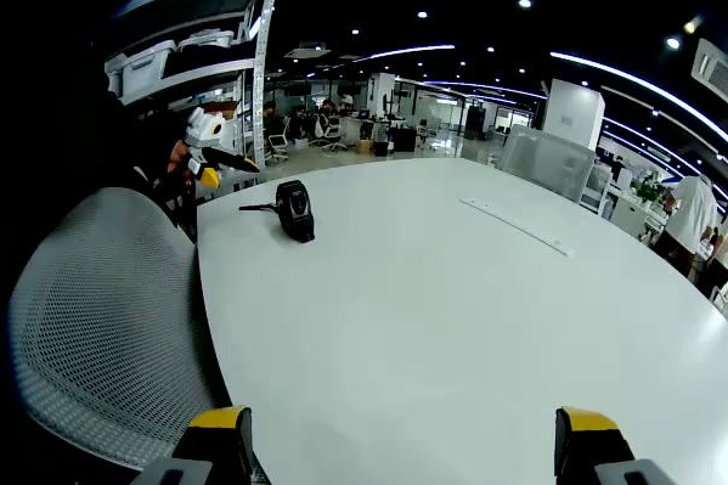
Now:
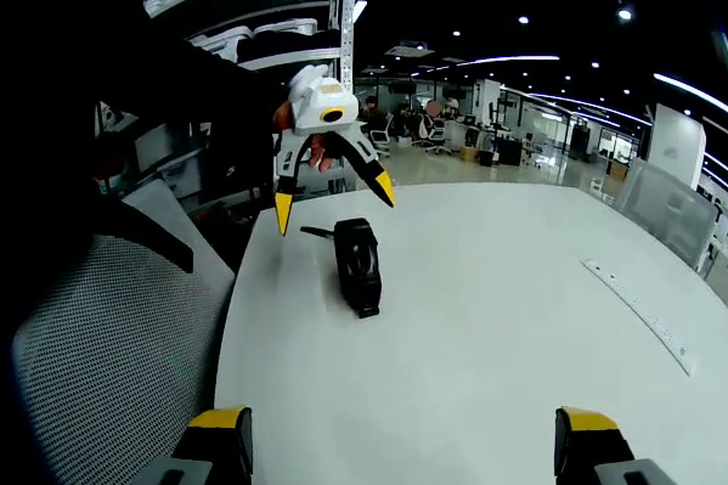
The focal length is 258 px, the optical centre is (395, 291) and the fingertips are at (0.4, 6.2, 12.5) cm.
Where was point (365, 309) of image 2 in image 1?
[305, 236]
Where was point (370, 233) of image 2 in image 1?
[303, 187]
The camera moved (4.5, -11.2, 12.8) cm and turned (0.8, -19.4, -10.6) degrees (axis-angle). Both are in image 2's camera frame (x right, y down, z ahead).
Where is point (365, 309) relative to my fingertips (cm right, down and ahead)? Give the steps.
In image 1: (305, 236)
Lens distortion: small
Without the rotation = (305, 236) rotated by (-0.8, 19.4, 10.6) degrees = (406, 235)
Shift in y = 235 - 309 = -74 px
Pixels from centre = 235 - 291 = -56 px
Depth = (focal length * move down - pixels from centre * move ahead) / shift = (258 * (-11.2) - (-56) * 12.8) / (-74) = (-2889.6 - (-716.8)) / (-74) = -2172.8 / (-74) = 29.4 cm
Right of the camera = (x - centre x) * depth / focal length = (365 - 395) * 29.4 / 258 = -3.4 cm
Down from the camera = (y - centre y) * depth / focal length = (309 - 291) * 29.4 / 258 = 2.1 cm
From the fingertips = (right, down, depth) - fingertips = (-3.4, 2.1, 29.4) - (0.4, 6.2, 12.5) = (-3.8, -4.1, 16.9) cm
Between the fingers? no
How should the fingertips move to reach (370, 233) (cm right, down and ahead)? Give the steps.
In image 1: (303, 187)
Lens distortion: too large to triangulate
Depth by eye: about 27.8 cm
Right of the camera = (x - centre x) * depth / focal length = (370 - 395) * 27.8 / 258 = -2.7 cm
Down from the camera = (y - centre y) * depth / focal length = (233 - 291) * 27.8 / 258 = -6.2 cm
From the fingertips = (right, down, depth) - fingertips = (-2.7, -6.2, 27.8) - (0.4, 6.2, 12.5) = (-3.1, -12.4, 15.3) cm
Between the fingers? no
